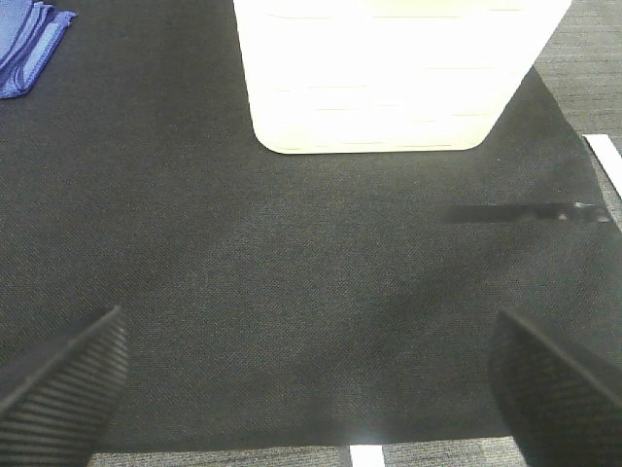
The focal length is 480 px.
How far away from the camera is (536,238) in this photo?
0.387 m

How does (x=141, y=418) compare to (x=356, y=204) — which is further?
(x=356, y=204)

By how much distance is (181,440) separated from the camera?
0.297 metres

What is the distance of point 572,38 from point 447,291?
5.214 ft

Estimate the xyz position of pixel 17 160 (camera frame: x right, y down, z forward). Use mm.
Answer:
(-247, -48, 413)

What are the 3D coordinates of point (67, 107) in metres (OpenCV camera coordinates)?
(-0.223, -0.100, 0.449)

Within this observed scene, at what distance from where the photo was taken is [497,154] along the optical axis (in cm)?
43.7

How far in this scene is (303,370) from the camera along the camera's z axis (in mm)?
322

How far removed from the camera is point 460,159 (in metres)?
0.433

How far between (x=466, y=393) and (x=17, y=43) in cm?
52.2

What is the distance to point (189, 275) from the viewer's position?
1.173 feet

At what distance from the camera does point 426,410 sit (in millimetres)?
312

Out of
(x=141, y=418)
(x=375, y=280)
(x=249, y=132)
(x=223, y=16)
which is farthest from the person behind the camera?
(x=223, y=16)

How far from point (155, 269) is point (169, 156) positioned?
0.111m

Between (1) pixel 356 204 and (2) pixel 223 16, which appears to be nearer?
(1) pixel 356 204

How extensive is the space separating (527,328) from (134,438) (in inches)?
10.63

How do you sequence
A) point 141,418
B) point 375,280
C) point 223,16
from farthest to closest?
1. point 223,16
2. point 375,280
3. point 141,418

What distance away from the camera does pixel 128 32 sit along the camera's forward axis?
20.24 inches

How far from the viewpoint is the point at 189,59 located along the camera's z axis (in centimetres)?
49.5

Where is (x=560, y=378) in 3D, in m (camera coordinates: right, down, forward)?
(0.046, 0.030, 0.091)

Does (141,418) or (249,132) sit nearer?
(141,418)

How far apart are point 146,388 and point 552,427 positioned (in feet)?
0.901

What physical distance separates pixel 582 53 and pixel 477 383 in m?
1.580
